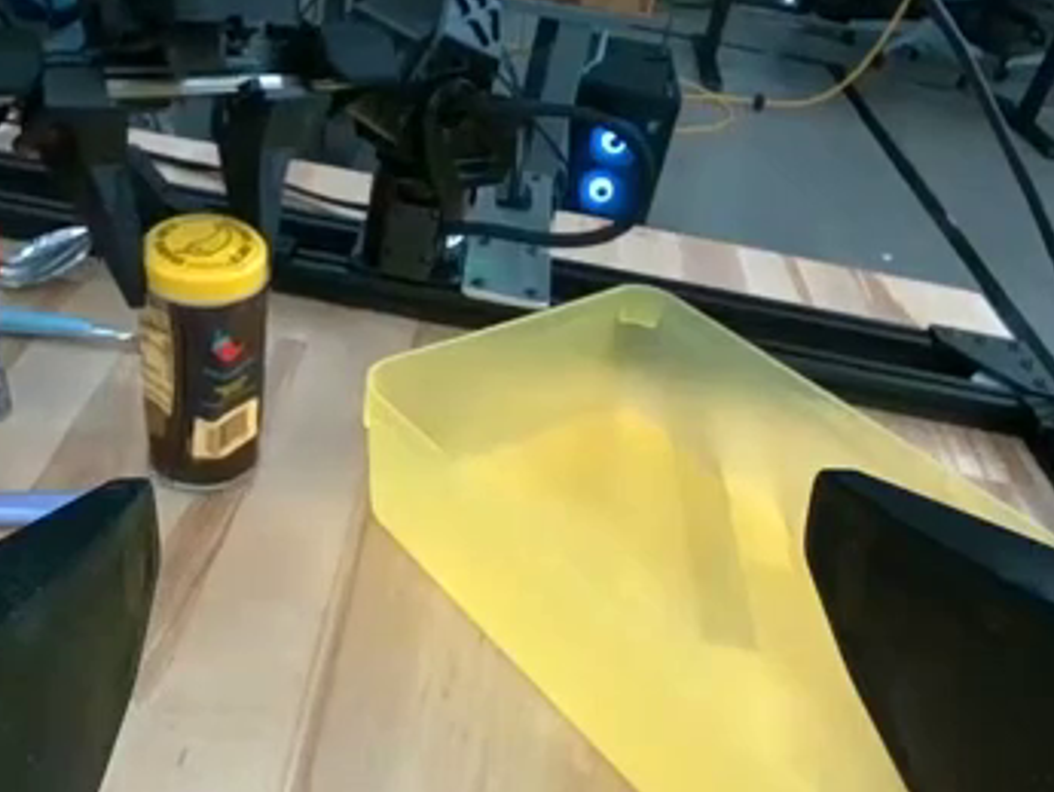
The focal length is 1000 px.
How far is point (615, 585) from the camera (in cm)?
41.9
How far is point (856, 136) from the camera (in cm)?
378.1
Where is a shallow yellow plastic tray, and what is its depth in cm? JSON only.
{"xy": [606, 444], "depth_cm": 49.9}
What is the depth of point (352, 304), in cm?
57.3
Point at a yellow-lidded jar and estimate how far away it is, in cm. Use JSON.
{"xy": [206, 319], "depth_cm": 37.7}
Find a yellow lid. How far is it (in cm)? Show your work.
Position in the image: (206, 246)
Opposite edges: (148, 259), (267, 259)
Span in pixels = 267 − 148 = 119 px
Actual span ≈ 4.4 cm
Depth = focal length × actual span / span in pixels = 1000 × 4.4 / 119 = 37.0 cm
